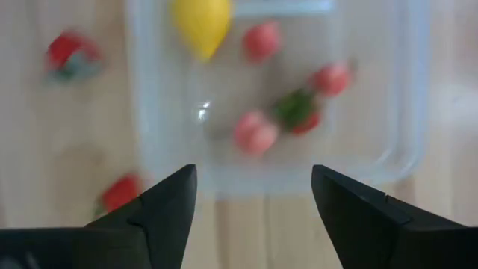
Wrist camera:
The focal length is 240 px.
Ignoring left and right, is the red strawberry at <302, 129> up or down from the pink berry at <261, 41> in the picture?
down
in the photo, which way should the gripper shift sideways to get out of the way of the red strawberry at <302, 129>?
left
